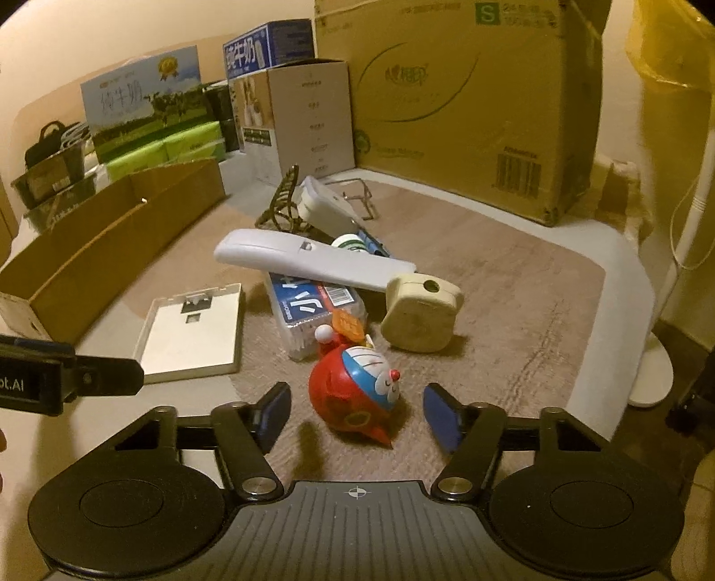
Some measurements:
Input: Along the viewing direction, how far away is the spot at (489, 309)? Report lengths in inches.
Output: roughly 9.0 in
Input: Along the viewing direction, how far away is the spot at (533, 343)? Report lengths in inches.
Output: roughly 7.9 in
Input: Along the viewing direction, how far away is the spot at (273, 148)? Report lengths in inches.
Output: roughly 16.0 in
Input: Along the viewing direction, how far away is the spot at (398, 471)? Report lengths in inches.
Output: roughly 5.8 in
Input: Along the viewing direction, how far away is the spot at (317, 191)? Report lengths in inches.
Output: roughly 11.1 in
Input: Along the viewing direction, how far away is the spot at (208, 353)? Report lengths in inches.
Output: roughly 8.4 in
